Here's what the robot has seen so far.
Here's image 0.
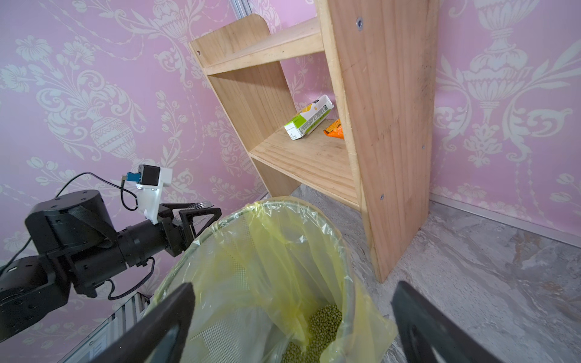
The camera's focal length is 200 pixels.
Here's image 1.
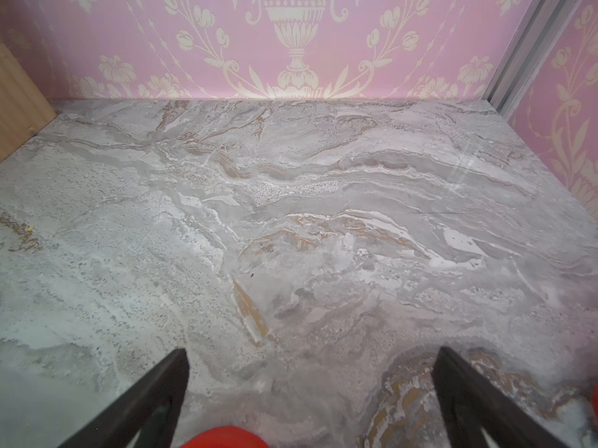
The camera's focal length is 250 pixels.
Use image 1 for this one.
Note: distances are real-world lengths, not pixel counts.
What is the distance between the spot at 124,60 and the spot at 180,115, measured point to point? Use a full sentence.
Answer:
distance from the spot at 124,60 to the spot at 180,115 is roughly 13.1 centimeters
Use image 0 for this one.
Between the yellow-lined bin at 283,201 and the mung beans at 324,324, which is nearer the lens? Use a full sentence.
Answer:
The mung beans at 324,324 and the yellow-lined bin at 283,201 differ in depth, and the closer of them is the yellow-lined bin.
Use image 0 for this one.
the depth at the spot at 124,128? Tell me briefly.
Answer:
The depth of the spot at 124,128 is 52.9 centimeters.
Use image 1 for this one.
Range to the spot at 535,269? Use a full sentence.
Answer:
Measured from the camera, the spot at 535,269 is 20.1 centimeters away.
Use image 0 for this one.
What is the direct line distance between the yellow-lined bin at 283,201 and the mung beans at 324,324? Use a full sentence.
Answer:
The mung beans at 324,324 lie at a distance from the yellow-lined bin at 283,201 of about 25.4 centimeters.
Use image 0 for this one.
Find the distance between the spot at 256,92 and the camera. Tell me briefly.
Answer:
The depth of the spot at 256,92 is 54.6 centimeters.
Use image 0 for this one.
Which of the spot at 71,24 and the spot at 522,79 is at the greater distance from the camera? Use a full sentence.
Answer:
In terms of distance to the camera, between the spot at 71,24 and the spot at 522,79 the larger belongs to the spot at 71,24.
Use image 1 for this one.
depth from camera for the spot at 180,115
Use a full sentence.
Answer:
The camera sees the spot at 180,115 at a depth of 35.6 centimeters.
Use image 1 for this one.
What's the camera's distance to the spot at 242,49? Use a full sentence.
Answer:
The distance from the camera to the spot at 242,49 is 36.5 centimeters.
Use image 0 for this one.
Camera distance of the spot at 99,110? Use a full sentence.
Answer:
Looking through the camera, the spot at 99,110 is about 49.2 centimeters away.
